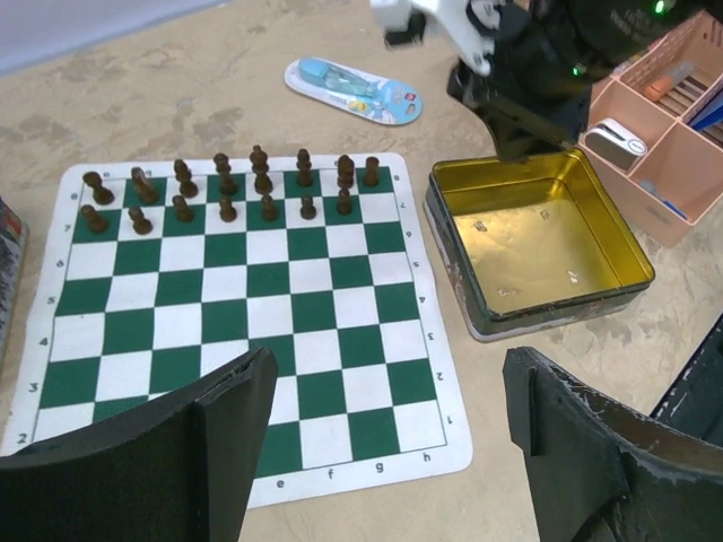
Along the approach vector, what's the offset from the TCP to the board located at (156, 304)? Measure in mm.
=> Roughly 175 millimetres.
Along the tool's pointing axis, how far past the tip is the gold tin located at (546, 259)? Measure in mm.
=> That'd be 262 millimetres.
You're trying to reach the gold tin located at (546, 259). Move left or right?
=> Right, that's it.
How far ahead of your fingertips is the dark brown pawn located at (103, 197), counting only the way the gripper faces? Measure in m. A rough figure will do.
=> About 0.27 metres, forward only.
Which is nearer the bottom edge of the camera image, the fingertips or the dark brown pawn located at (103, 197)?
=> The fingertips are closer to the bottom edge than the dark brown pawn located at (103, 197).
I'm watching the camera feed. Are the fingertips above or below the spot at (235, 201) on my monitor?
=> The fingertips appear below the spot at (235, 201) in the picture.
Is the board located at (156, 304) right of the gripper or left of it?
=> Left!
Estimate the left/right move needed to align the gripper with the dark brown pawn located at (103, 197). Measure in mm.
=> Estimate: 286 millimetres to the left.
